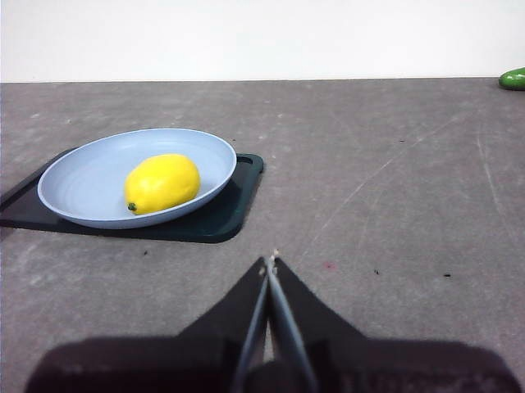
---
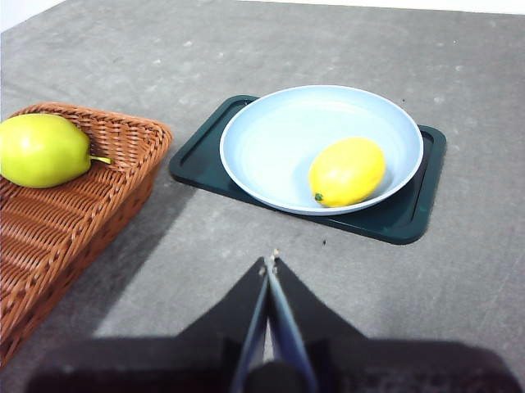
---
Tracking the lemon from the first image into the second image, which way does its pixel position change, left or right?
Right.
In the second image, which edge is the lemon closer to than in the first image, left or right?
Right.
